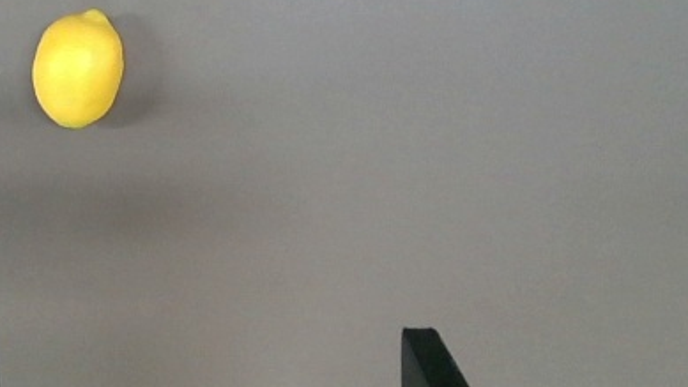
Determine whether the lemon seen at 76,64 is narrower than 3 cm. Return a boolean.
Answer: False
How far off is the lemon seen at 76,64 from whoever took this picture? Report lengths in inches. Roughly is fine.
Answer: Approx. 19 in.
